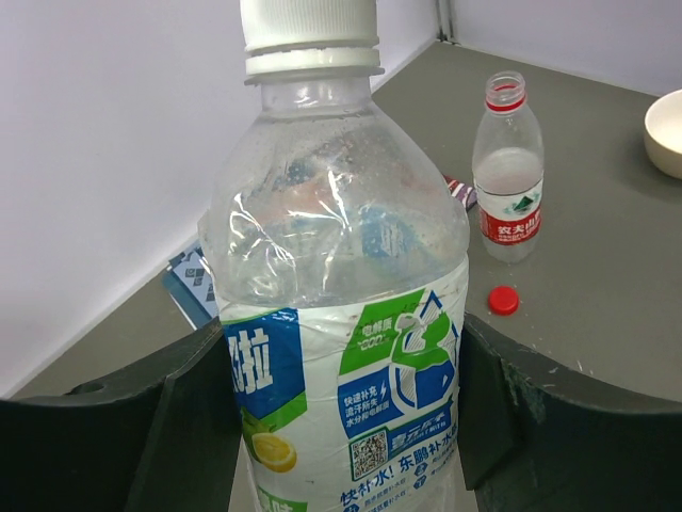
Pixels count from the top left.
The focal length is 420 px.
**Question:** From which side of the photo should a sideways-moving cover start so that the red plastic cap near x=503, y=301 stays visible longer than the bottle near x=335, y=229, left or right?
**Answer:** Left.

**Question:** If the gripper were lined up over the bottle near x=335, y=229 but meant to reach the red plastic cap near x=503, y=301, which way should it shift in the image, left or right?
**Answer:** Right.

